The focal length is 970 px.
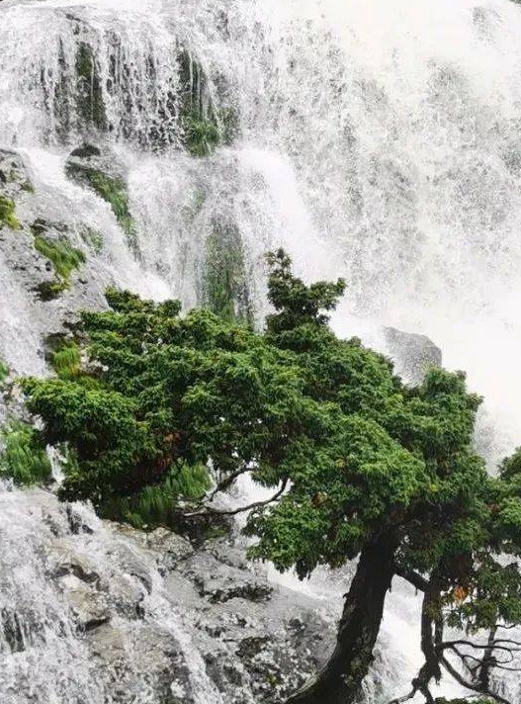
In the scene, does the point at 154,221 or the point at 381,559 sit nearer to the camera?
the point at 381,559

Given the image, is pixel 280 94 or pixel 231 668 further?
pixel 280 94

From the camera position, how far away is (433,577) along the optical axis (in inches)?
209

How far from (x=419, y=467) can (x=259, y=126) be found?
13.9 metres

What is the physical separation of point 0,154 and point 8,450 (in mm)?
5569

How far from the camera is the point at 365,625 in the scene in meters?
5.12

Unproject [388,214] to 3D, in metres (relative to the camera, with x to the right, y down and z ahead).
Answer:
(2.34, -2.52, 17.72)

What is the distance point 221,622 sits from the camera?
9674 mm

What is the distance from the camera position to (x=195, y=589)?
396 inches

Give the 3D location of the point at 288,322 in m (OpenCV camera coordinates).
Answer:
(0.16, -0.17, 5.67)

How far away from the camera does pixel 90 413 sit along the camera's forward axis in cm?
448

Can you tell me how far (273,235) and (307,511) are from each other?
12.1 m

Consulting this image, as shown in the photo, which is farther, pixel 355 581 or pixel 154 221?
pixel 154 221

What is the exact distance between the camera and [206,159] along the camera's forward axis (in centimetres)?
1684

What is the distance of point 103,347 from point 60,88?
1241 centimetres

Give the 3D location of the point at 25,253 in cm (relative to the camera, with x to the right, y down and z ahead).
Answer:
(-296, -124, 1265)

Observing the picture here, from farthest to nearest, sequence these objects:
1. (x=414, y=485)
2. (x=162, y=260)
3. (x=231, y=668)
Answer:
(x=162, y=260) > (x=231, y=668) > (x=414, y=485)

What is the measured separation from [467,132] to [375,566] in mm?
15197

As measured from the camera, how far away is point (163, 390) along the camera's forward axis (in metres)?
4.73

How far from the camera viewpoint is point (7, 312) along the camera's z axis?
11708 millimetres

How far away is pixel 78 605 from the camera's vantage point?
914cm

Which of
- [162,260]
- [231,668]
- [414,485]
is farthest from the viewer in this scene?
[162,260]

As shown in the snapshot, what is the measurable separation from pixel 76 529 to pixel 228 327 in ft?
17.9
